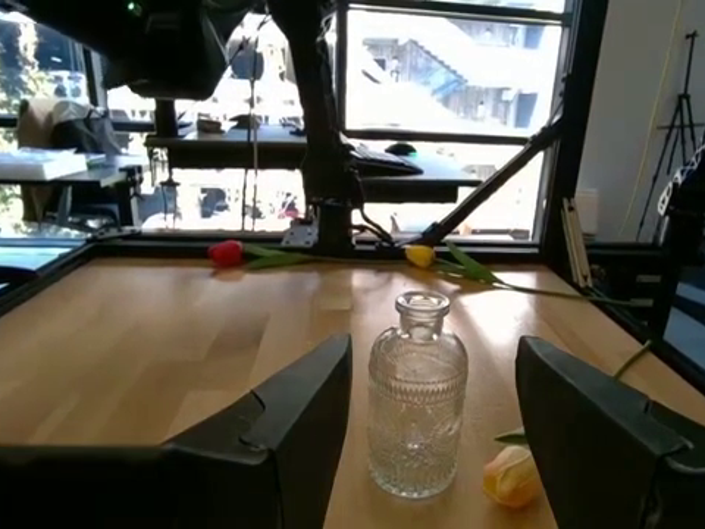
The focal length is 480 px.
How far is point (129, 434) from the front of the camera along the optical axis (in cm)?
39.1

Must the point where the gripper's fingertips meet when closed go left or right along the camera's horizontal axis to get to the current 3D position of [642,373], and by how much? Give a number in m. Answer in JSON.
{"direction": "right", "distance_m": 0.291}

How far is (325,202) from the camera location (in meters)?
0.763

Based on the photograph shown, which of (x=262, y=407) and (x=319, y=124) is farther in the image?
(x=319, y=124)

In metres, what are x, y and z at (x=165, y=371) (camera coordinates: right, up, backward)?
(-0.182, -0.104, -0.479)

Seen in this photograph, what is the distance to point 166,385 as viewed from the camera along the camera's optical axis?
0.457 m

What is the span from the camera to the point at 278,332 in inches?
22.06

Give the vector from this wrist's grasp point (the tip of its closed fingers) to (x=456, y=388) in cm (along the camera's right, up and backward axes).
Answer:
(4.8, -6.0, -19.7)

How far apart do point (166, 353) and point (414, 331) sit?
32.0cm

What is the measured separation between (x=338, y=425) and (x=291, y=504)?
25mm

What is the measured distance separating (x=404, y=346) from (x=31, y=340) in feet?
1.446

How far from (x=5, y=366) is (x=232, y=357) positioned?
0.698 feet

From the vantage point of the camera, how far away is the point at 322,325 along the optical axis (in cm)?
57.8

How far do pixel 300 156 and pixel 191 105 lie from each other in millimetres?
332

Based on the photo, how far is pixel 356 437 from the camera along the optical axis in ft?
1.272

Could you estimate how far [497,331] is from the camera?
571 mm

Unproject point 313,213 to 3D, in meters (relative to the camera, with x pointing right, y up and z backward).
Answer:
(-0.072, 0.096, -0.916)

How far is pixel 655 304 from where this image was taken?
870 millimetres

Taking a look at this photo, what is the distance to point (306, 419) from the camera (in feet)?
0.223

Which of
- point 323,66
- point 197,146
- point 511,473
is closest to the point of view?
point 511,473

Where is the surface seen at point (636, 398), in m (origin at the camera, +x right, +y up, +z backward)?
(0.044, -0.021, -0.069)

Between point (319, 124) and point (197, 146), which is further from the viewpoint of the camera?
point (197, 146)

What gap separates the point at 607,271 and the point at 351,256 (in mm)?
476

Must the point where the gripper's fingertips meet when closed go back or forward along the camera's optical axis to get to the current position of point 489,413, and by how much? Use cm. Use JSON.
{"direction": "forward", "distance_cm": 30.9}

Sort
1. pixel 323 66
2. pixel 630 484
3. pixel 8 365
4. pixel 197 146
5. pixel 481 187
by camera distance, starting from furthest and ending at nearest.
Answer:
pixel 197 146, pixel 481 187, pixel 323 66, pixel 8 365, pixel 630 484

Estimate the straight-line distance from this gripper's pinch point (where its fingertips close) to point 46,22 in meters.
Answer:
0.335
